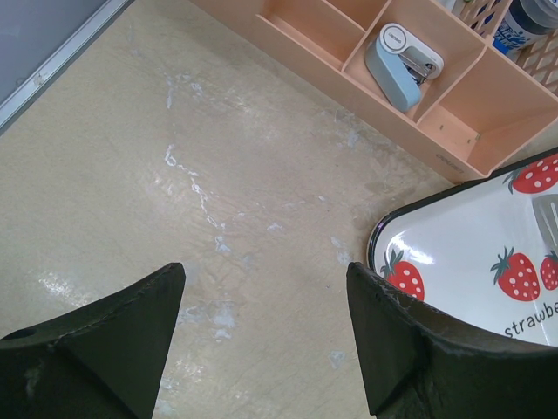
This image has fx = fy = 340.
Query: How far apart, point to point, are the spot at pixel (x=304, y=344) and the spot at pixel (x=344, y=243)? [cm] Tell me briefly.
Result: Roughly 9.8 centimeters.
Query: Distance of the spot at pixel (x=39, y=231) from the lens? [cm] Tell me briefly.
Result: About 26.6 centimeters.
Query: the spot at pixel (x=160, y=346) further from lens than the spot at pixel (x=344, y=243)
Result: No.
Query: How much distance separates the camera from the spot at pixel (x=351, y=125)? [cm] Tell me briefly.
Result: It's roughly 32.2 centimeters from the lens.
